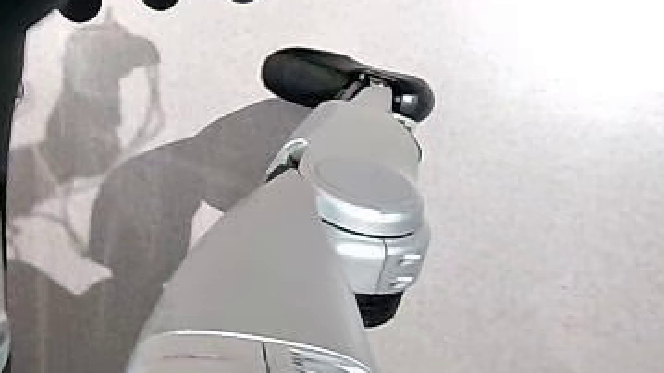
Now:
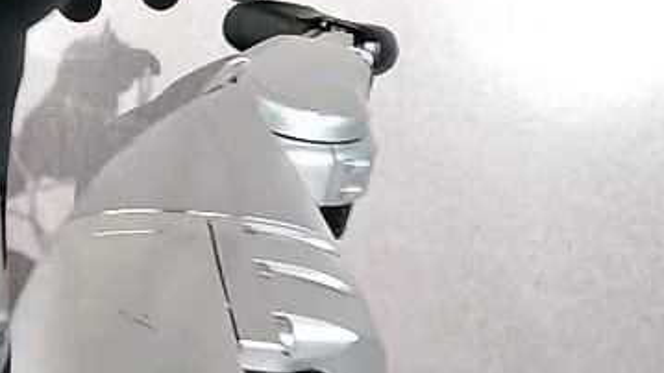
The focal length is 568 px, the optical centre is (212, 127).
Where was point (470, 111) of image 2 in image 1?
[503, 160]
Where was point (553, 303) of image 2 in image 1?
[582, 345]
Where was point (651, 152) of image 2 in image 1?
out of view
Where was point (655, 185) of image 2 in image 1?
out of view
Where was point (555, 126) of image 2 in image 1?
[586, 177]
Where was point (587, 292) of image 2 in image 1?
[615, 335]
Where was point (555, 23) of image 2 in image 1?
[587, 79]
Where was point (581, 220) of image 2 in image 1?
[610, 267]
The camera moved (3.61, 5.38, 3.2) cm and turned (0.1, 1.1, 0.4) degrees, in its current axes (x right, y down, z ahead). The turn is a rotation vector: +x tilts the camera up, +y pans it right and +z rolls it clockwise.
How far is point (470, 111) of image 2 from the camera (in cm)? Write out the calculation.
Same point in image 1: (503, 160)
Lens distortion: small
Without the rotation = (503, 160) rotated by (-0.1, -1.1, -0.4) degrees = (490, 159)
Disparity in y = 159 - 111 = 48 px
Pixels from centre = 159 - 127 = 32 px
Depth = (focal length * move down - pixels from centre * move ahead) / disparity = (568 * 5.38 - 32 * 3.2) / 48 = (3055.84 - 102.4) / 48 = 2953.44 / 48 = 61.5 cm
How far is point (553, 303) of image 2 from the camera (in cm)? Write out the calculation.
Same point in image 1: (582, 345)
Lens distortion: small
Without the rotation = (582, 345) rotated by (-0.1, -1.1, -0.4) degrees = (568, 341)
Disparity in y = 341 - 303 = 38 px
Pixels from centre = 341 - 127 = 214 px
Depth = (focal length * move down - pixels from centre * move ahead) / disparity = (568 * 5.38 - 214 * 3.2) / 38 = (3055.84 - 684.8) / 38 = 2371.04 / 38 = 62.4 cm
